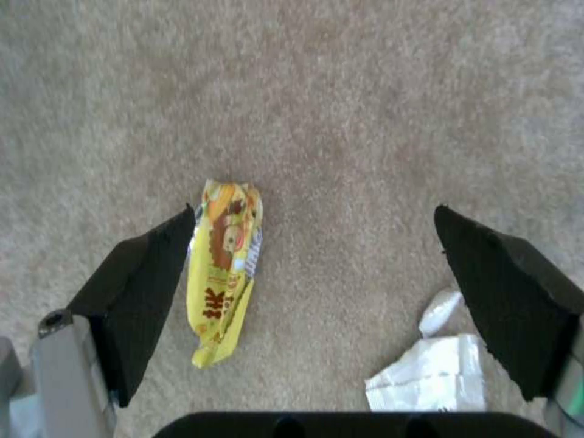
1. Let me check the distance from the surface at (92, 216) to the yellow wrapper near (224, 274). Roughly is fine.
7 inches
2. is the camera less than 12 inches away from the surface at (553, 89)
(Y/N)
Y
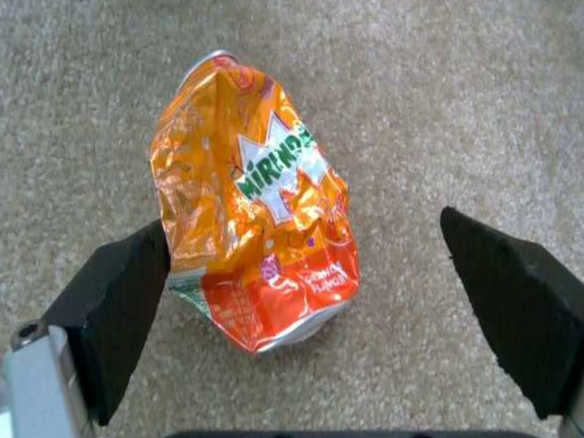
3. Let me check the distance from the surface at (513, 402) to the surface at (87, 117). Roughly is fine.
10 inches
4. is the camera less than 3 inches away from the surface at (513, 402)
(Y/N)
N
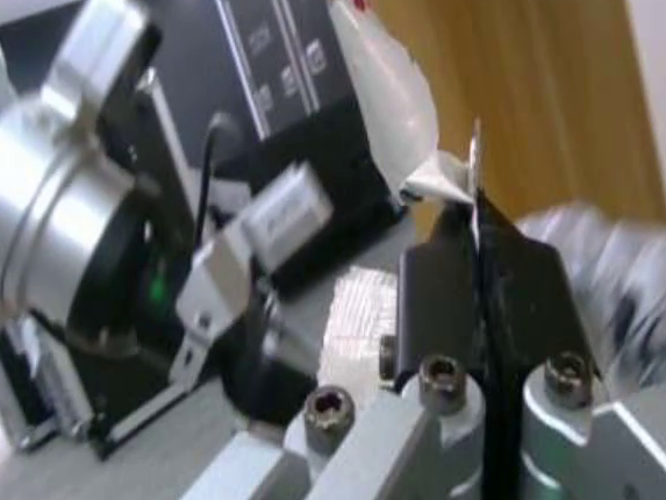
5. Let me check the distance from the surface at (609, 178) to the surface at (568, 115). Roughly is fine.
3 inches
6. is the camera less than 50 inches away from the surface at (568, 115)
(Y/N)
Y
